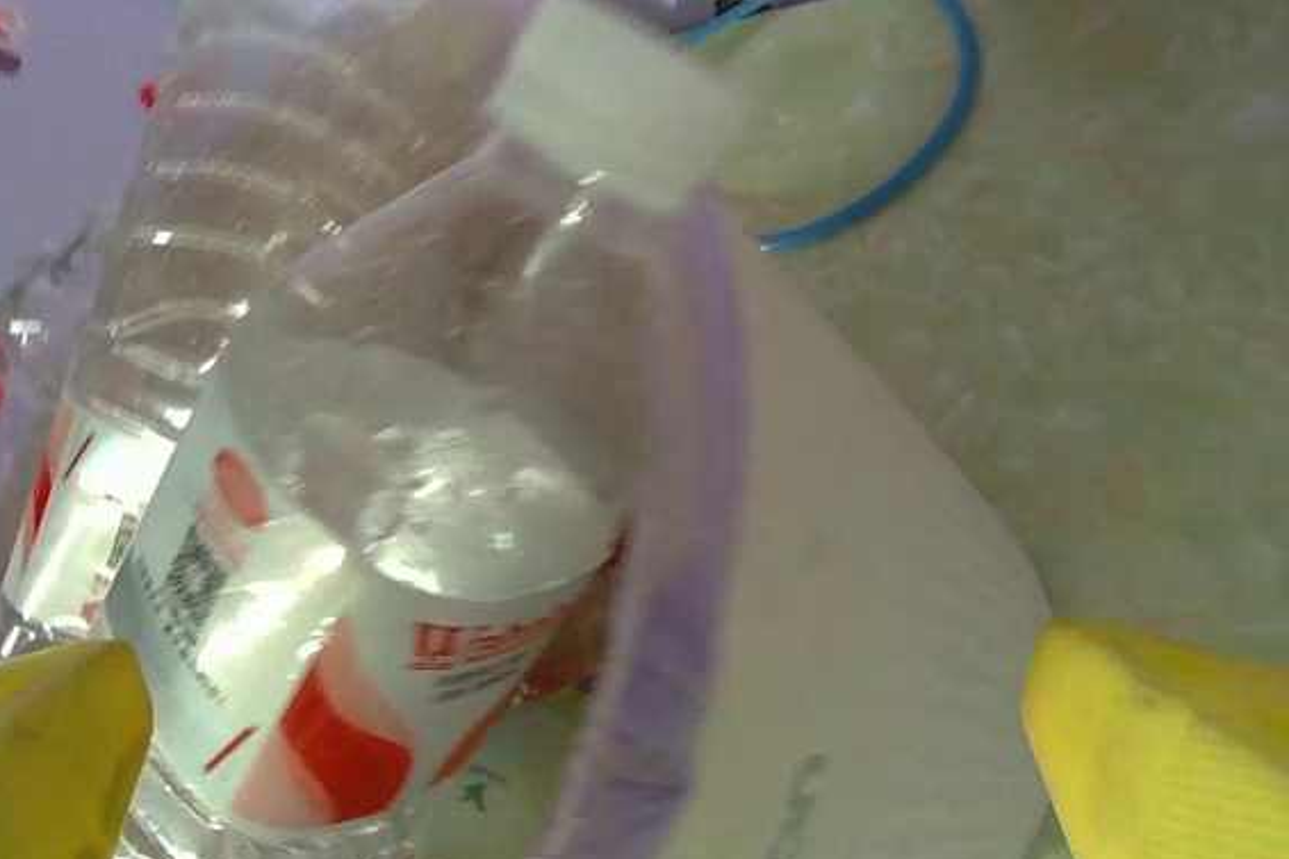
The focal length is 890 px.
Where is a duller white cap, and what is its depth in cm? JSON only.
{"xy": [597, 87], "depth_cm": 12.0}
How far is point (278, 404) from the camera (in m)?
0.122
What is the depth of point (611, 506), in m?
0.123
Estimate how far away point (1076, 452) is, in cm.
36.0
